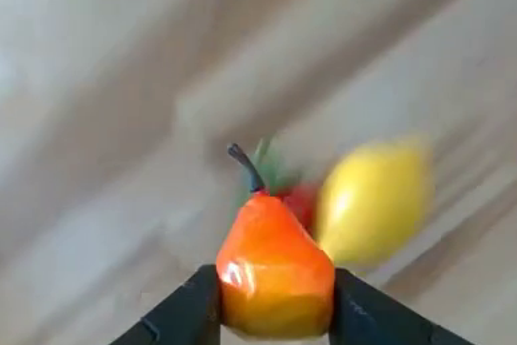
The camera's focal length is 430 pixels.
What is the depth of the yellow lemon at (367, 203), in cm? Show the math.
True size ≈ 4.8 cm
Edge pixels: (317, 203), (432, 203)
Apparent size = 432 − 317 = 115 px
Depth = focal length × true size / apparent size = 430 × 4.8 / 115 = 17.9 cm
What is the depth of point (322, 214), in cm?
18.3
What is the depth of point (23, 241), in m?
0.21
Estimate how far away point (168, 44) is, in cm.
20.9
